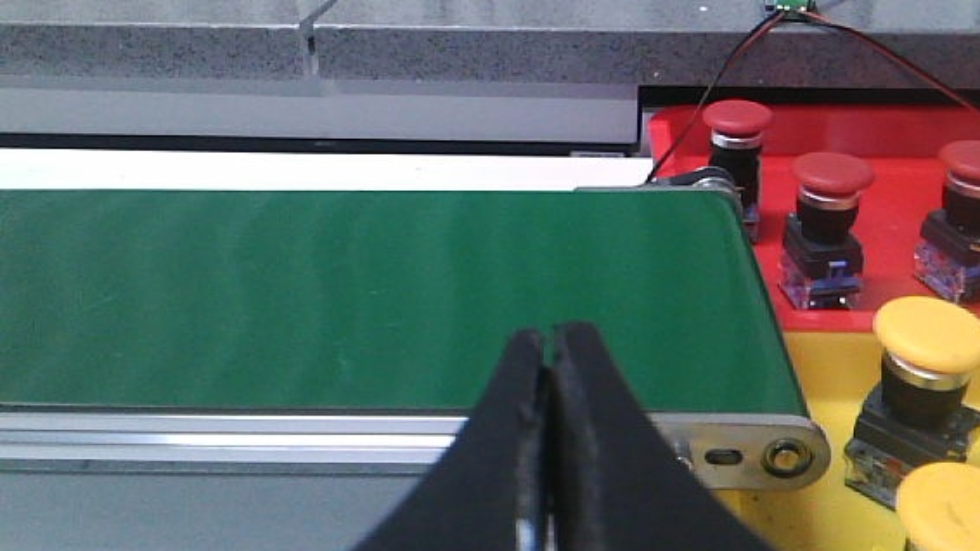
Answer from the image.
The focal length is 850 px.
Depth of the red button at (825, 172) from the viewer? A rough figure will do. Around 0.40 m
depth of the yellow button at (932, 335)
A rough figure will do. Around 0.29 m
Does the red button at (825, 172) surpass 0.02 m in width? Yes
